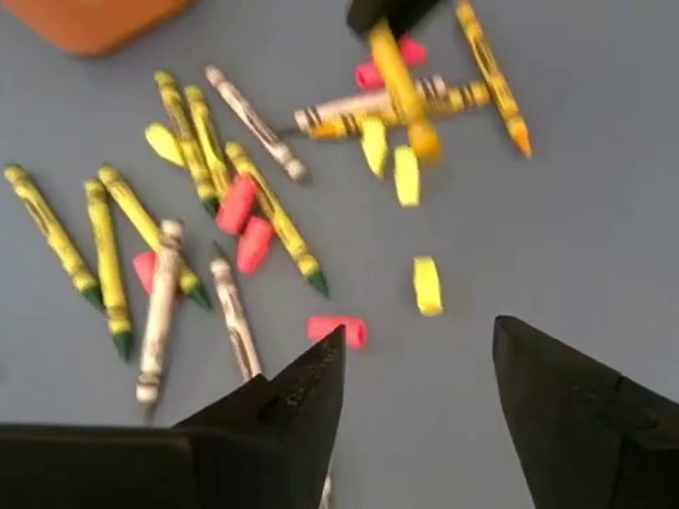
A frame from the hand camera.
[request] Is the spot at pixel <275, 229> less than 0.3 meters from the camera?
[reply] yep
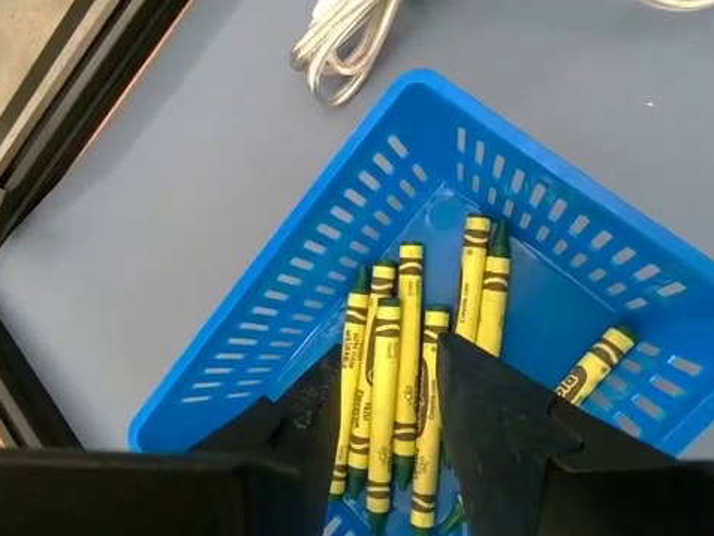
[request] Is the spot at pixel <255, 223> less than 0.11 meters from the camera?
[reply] nope
